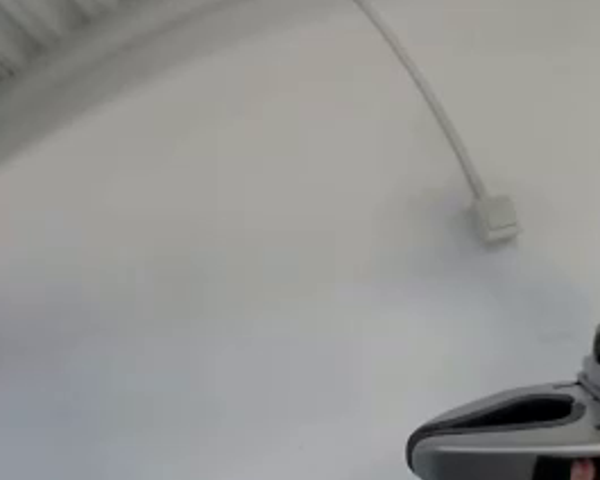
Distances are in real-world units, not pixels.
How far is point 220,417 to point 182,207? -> 50.4 centimetres.
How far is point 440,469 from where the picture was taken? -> 14.2 centimetres.
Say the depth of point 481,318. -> 69.7 centimetres.
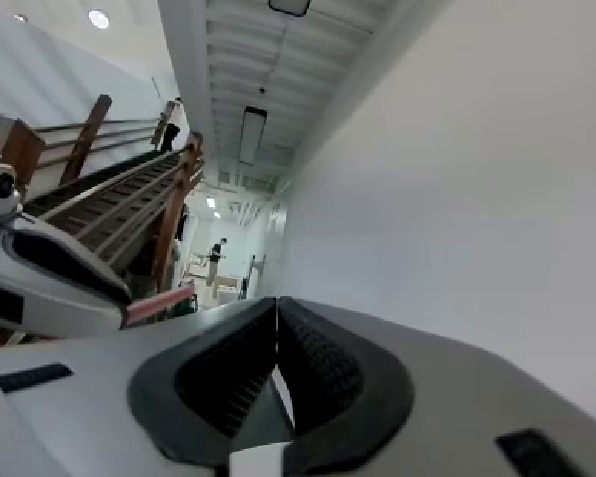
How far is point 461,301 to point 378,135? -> 76.8 centimetres.
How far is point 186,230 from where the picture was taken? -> 352.5 centimetres.
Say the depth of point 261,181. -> 367.1 centimetres.
